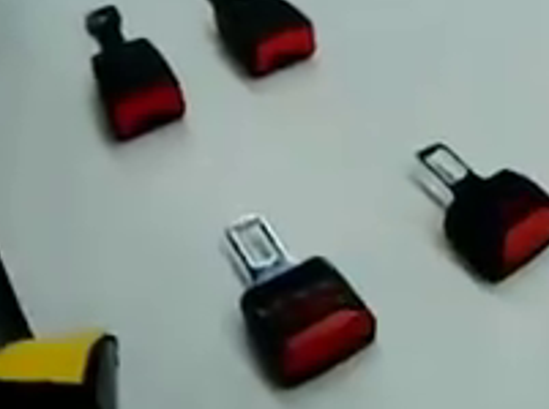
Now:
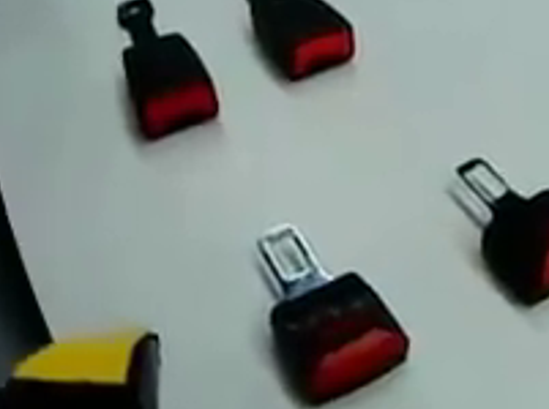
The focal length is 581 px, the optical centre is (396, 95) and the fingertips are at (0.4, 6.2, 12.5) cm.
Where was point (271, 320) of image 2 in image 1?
[242, 306]
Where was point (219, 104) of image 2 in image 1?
[186, 104]
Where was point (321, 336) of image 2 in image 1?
[289, 319]
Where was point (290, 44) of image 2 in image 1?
[253, 42]
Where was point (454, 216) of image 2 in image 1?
[417, 199]
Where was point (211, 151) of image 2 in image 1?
[179, 149]
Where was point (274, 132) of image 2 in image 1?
[240, 127]
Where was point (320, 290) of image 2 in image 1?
[287, 274]
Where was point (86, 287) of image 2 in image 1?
[62, 282]
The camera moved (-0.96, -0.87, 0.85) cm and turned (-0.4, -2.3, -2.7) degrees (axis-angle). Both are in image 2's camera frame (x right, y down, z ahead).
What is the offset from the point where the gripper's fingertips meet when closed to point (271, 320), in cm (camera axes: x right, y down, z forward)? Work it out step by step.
Match in image 1: (242, 306)
Lens distortion: significant, but it mostly cancels in the depth
Corrected for the turn = (242, 306) rotated by (0.4, 2.3, 2.7) degrees = (258, 292)
Disparity in y = 292 - 320 = -28 px
Pixels from centre = 292 - 95 = 197 px
Depth = (focal length · move down - pixels from centre · move ahead) / disparity = (581 · (-0.87) - 197 · 0.85) / (-28) = (-505.47 - 167.45) / (-28) = -672.92 / (-28) = 24.0 cm
Right of the camera ≈ -5.5 cm
Down from the camera ≈ 10.0 cm
Offset = (right, down, depth) - fingertips = (-5.5, 10.0, 24.0) - (0.4, 6.2, 12.5) = (-5.9, 3.8, 11.5) cm
Between the fingers? no
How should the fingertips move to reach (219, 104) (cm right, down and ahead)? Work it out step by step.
Match in image 1: (186, 104)
Lens distortion: too large to triangulate
Depth ≈ 35.4 cm
Right of the camera ≈ -11.1 cm
Down from the camera ≈ 0.6 cm
Offset = (right, down, depth) - fingertips = (-11.1, 0.6, 35.4) - (0.4, 6.2, 12.5) = (-11.5, -5.6, 22.9) cm
Between the fingers? no
